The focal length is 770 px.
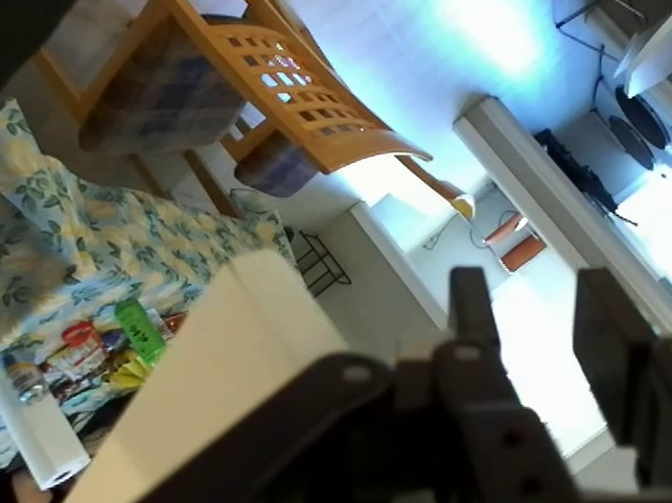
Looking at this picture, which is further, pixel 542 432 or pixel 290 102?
pixel 290 102

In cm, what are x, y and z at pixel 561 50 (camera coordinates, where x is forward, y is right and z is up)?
(485.6, 147.3, 131.5)

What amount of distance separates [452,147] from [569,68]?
1.01m

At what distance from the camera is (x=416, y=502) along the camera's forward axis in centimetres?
12.8

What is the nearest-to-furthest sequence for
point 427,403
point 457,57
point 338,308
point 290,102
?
point 427,403
point 290,102
point 457,57
point 338,308

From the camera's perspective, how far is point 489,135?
5179 mm

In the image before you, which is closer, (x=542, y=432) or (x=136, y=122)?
(x=542, y=432)

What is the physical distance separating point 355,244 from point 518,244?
119.3cm

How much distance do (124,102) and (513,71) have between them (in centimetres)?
333.5

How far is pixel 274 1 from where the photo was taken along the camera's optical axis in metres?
2.78

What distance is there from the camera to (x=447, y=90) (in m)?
4.35

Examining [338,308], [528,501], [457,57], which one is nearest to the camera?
[528,501]

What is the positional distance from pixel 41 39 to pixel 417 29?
3452mm

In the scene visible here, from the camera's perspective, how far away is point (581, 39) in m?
4.90

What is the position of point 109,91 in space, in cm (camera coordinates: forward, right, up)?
(188.5, -54.2, 38.8)

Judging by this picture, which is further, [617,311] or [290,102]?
[290,102]

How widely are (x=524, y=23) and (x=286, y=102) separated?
284.6 centimetres

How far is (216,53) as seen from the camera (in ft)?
5.65

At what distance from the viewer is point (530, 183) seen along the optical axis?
16.691 ft

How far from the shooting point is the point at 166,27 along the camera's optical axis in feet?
5.84

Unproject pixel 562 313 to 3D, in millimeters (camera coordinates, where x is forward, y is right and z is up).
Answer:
(5190, 1571, -431)

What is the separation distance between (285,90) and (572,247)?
3508mm

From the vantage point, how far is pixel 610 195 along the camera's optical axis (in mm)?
6011
